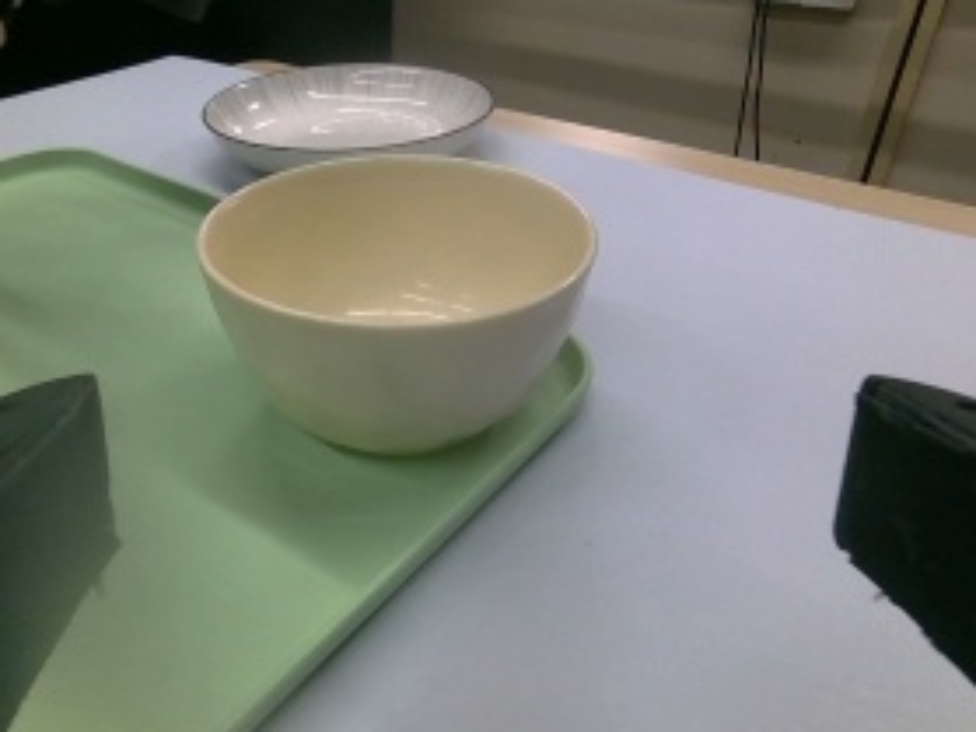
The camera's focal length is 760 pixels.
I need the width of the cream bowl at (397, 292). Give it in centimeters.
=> I'd estimate 10.3 cm.
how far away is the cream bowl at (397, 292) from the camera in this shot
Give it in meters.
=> The camera is 0.298 m from the cream bowl at (397, 292).
